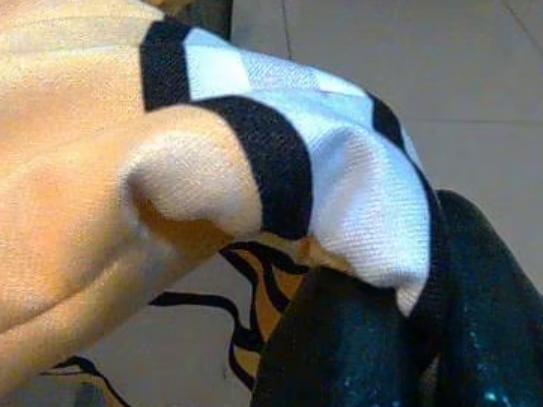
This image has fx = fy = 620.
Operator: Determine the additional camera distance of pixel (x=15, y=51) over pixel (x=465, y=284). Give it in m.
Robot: 0.027
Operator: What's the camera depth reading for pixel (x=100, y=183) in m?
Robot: 0.071
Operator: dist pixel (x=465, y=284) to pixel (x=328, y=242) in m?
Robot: 0.016
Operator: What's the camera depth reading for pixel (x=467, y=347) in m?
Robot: 0.060
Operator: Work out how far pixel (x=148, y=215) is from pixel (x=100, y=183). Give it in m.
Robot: 0.006
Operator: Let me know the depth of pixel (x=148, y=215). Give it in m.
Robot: 0.073
